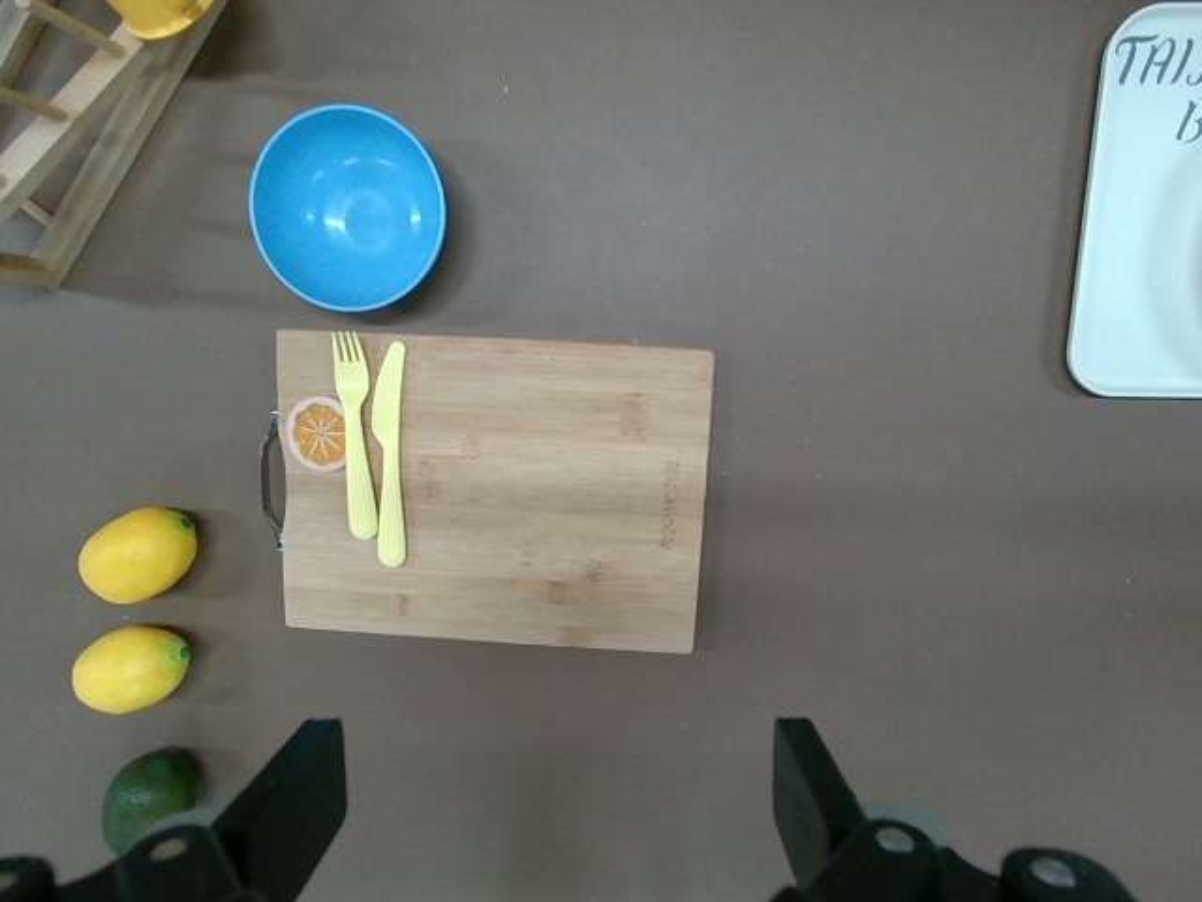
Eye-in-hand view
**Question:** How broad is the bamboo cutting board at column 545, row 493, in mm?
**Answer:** Around 319 millimeters.

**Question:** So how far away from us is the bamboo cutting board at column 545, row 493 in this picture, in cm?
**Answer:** Around 55.0 centimeters.

